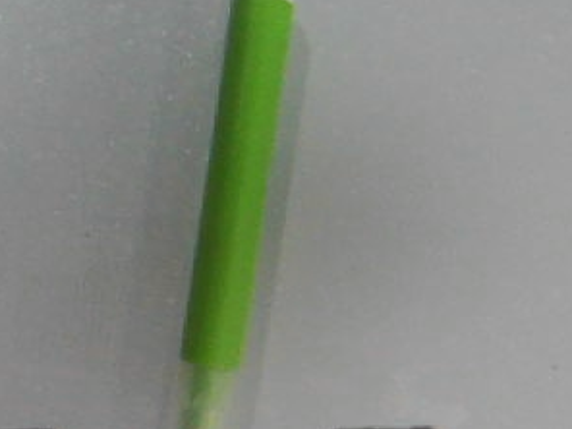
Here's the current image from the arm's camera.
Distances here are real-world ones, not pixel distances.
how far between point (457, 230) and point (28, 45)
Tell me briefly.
Approximately 12.2 centimeters.
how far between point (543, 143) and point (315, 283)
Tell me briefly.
Approximately 6.6 centimeters.
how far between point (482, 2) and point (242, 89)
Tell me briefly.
Approximately 6.7 centimeters.
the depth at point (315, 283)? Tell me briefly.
24.7 centimeters or so.
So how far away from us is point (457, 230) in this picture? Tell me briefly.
About 24.8 centimeters from the camera.
